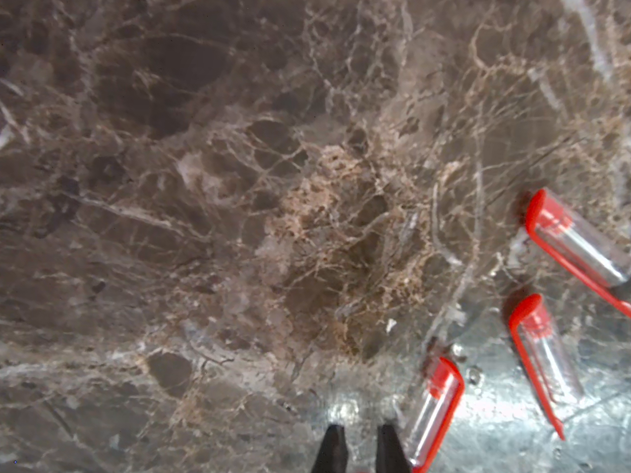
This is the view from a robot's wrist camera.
**Question:** Give the depth of pixel (187, 355) relative to the camera. Tell me briefly.
**Answer:** The camera depth at pixel (187, 355) is 12.5 centimeters.

**Question:** How far apart are pixel (107, 211) and pixel (281, 47) in real space, point to point? Use a full sentence.
**Answer:** In the real scene, pixel (107, 211) and pixel (281, 47) are separated by 7.5 centimeters, point to point.

**Question:** What's the camera depth reading for pixel (281, 47)? Tell me briefly.
**Answer:** Pixel (281, 47) is at a depth of 10.4 centimeters.

**Question:** What's the camera's distance to pixel (281, 378)? Tell me briefly.
**Answer:** The camera depth at pixel (281, 378) is 12.1 centimeters.

**Question:** Quick sanity check: pixel (224, 429) more than 32 centimeters out from the camera? Write 1 for yes and 0 for no.
**Answer:** 0

**Question:** How far is pixel (107, 211) from where the picture was taken? Tell me briefly.
**Answer:** The distance between the lens and pixel (107, 211) is 12.1 centimeters.

**Question:** Say the depth of pixel (149, 179). Use a full sentence.
**Answer:** From the viewpoint of this photo, pixel (149, 179) is 11.7 centimeters away.

**Question:** What's the depth of pixel (206, 264) in this frame? Tell me briefly.
**Answer:** Pixel (206, 264) is at a depth of 11.8 centimeters.

